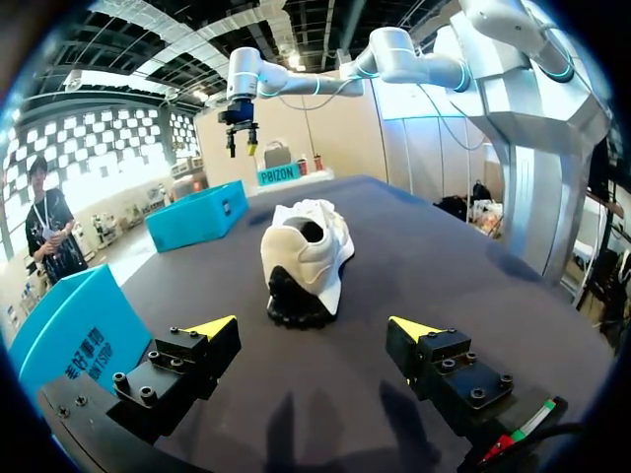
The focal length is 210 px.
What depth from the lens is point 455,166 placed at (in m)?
2.152

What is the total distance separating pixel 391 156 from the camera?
2.148 meters

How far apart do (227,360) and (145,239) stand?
5.951 metres

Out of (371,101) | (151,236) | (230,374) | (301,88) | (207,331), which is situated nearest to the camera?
(207,331)

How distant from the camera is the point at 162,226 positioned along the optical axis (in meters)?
0.573

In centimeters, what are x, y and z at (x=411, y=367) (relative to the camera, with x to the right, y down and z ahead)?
(4.3, 5.6, 7.3)

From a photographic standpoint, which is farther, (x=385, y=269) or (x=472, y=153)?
(x=472, y=153)

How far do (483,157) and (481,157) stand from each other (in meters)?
0.045

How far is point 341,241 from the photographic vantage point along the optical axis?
1.119 ft

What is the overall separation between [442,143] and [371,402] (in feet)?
9.254

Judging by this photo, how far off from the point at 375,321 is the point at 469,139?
304.6 centimetres

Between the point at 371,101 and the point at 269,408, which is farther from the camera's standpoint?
the point at 371,101

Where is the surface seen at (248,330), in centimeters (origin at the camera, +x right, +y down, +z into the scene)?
(-8.6, 11.8, 24.8)

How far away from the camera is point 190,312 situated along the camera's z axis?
0.969ft

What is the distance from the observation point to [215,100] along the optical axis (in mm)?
5345

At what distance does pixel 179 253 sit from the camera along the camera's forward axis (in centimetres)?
56.2

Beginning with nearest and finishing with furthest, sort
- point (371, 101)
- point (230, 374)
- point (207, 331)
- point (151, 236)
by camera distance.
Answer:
1. point (207, 331)
2. point (230, 374)
3. point (151, 236)
4. point (371, 101)

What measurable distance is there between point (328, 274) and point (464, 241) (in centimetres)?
29.1

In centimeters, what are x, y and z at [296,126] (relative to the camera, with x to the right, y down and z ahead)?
(-20.8, -134.1, 217.3)

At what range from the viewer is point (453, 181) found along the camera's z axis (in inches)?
88.89

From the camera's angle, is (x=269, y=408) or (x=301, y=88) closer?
(x=269, y=408)

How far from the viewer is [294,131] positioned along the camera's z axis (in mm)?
2205

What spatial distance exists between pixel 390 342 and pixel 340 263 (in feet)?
0.769
